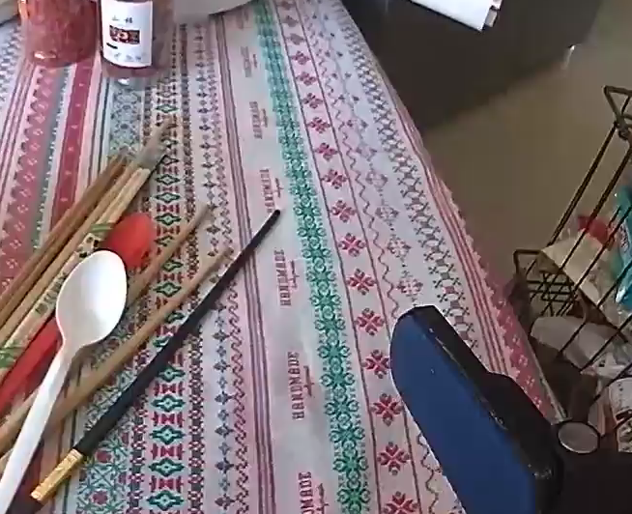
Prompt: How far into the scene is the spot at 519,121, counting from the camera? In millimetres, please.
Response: 1026 mm.

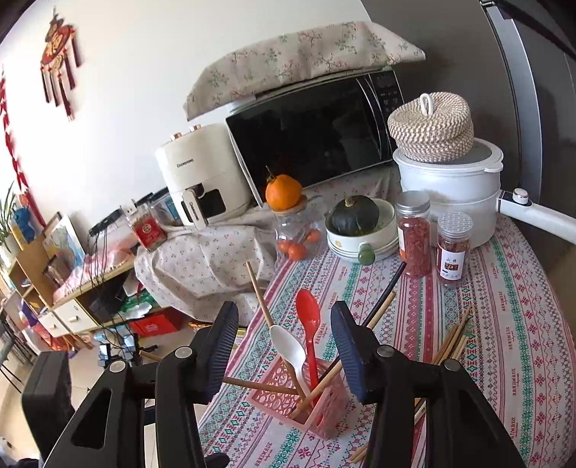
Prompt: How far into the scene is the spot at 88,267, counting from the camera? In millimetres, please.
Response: 751 mm.

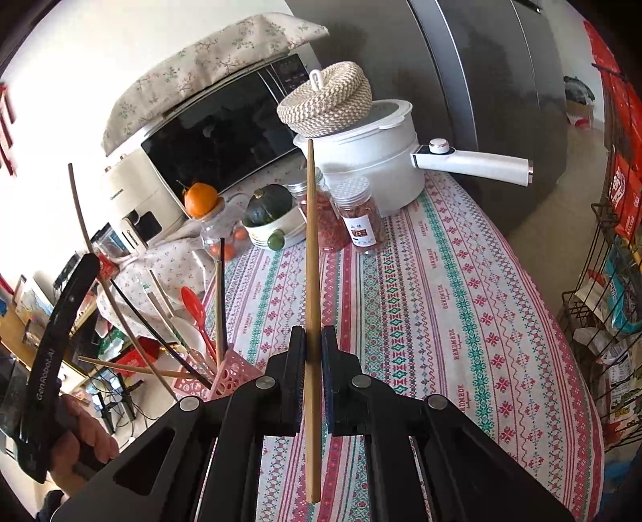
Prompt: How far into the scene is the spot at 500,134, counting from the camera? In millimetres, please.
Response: 374 mm.

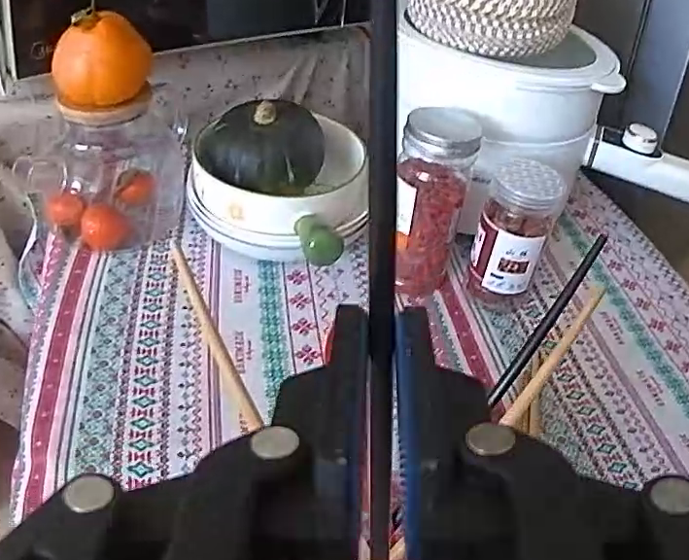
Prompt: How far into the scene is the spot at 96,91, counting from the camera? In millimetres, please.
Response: 406 mm.

